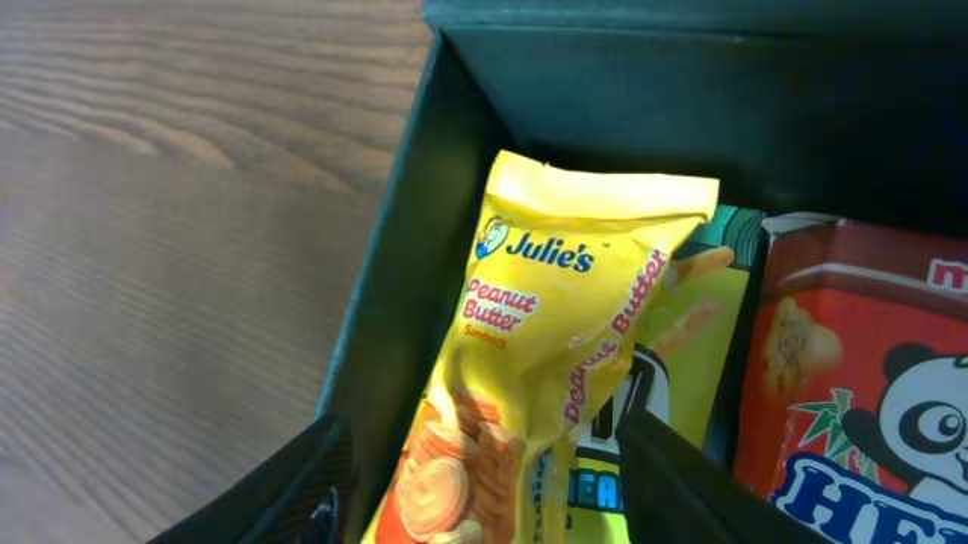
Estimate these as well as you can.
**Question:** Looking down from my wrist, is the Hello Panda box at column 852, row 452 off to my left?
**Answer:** No.

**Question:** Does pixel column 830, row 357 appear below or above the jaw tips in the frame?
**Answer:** Above.

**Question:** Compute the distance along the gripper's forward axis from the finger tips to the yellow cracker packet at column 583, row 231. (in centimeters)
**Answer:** ~3.6cm.

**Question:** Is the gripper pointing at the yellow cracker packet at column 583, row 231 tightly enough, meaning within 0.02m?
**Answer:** No.

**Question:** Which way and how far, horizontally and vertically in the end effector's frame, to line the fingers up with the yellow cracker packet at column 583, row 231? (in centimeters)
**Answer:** Right 2.4cm, up 3.2cm.

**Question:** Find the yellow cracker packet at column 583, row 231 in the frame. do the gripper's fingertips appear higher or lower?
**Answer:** Lower.

